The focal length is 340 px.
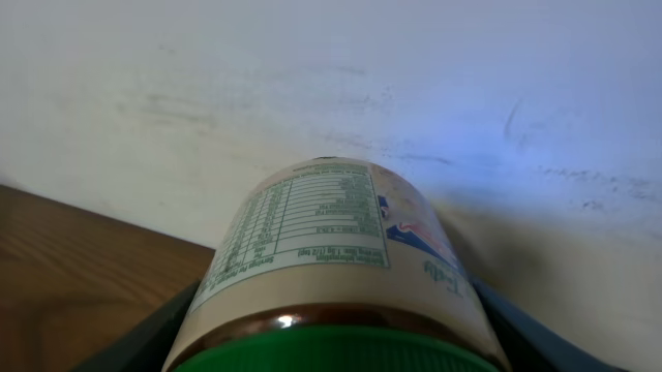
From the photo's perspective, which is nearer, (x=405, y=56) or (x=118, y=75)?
(x=405, y=56)

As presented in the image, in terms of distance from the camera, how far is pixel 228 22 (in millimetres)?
156

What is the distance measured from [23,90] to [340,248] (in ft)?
1.061

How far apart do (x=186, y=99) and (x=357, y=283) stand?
181 mm

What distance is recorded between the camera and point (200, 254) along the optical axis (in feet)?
1.034

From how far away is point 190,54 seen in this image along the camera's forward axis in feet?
0.579

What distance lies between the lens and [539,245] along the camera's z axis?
0.573 ft

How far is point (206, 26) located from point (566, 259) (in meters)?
0.218

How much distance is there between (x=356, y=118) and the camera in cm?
16.5

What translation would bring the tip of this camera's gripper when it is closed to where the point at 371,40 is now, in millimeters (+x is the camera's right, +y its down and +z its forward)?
(18, -94, 44)

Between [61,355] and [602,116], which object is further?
[61,355]

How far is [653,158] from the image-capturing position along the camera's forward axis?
12.9 cm

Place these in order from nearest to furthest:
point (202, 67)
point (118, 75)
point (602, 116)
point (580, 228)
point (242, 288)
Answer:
point (242, 288) < point (602, 116) < point (580, 228) < point (202, 67) < point (118, 75)

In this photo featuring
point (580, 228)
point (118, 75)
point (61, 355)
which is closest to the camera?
point (580, 228)

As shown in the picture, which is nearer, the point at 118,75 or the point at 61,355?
the point at 118,75

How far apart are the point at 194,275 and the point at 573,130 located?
0.290m

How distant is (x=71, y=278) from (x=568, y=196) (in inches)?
15.17

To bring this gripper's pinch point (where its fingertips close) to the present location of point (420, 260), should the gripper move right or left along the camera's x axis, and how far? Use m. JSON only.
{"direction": "right", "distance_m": 0.018}

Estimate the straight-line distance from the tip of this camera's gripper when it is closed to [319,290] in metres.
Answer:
0.043

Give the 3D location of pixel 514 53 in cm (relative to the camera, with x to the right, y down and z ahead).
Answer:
(6.9, -4.9, 12.3)

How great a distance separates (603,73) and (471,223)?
91 millimetres

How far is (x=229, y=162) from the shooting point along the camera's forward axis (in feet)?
0.729

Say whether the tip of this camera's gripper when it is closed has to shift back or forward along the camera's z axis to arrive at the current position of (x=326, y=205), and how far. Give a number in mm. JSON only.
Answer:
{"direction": "back", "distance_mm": 20}

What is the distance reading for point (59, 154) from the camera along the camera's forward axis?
30.6 centimetres

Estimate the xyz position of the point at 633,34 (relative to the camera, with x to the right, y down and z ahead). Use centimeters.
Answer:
(9.9, -4.9, 10.8)

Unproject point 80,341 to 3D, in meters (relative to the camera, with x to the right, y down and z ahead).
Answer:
(-0.193, 0.122, 0.259)

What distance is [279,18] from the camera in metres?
0.146
